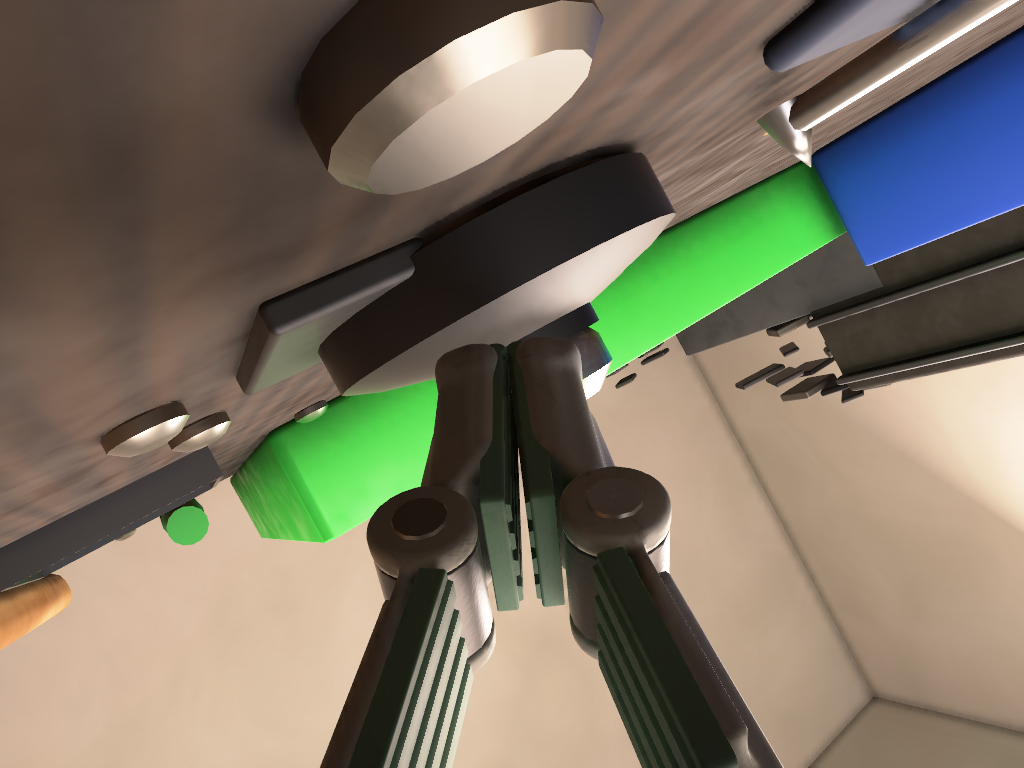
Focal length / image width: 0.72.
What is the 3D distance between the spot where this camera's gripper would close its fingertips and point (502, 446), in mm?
22

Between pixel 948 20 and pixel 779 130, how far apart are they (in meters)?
0.053

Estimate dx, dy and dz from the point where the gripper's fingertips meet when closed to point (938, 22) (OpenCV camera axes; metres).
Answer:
(0.100, -0.095, 0.041)

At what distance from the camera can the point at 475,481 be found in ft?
0.367

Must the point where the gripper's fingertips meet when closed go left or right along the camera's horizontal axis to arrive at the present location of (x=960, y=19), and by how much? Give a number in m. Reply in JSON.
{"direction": "right", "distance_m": 0.103}

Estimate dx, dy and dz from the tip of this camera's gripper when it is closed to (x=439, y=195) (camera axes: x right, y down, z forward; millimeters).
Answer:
(-15, -47, 13)

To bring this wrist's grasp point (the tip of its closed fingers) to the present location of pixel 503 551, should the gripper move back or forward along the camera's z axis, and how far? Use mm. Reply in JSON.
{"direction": "back", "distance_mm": 26}

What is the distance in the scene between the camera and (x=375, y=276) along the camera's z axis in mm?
166

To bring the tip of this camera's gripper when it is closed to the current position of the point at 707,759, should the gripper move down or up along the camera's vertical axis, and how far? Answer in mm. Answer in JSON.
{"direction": "down", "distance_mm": 26}

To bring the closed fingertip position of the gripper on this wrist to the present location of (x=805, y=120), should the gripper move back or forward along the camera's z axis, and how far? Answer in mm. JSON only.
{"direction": "forward", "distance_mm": 79}

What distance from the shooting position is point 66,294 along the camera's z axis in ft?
0.321

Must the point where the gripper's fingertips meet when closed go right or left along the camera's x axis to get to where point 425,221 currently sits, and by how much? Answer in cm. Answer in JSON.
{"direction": "left", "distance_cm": 2.0}

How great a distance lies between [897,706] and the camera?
2.415 meters

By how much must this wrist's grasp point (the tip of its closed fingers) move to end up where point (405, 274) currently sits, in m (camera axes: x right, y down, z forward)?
(-0.025, -0.034, 0.033)

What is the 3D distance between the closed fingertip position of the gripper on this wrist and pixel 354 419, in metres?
0.433

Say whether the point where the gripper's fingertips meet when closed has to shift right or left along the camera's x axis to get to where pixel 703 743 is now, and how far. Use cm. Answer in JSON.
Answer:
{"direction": "right", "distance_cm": 1.8}

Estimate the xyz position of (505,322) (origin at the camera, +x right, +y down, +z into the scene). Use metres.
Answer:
(-0.002, -0.015, 0.182)

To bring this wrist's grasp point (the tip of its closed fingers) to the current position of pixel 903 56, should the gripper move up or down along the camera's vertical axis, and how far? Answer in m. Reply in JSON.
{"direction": "up", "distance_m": 0.091}

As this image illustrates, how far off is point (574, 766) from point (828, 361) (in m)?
1.281
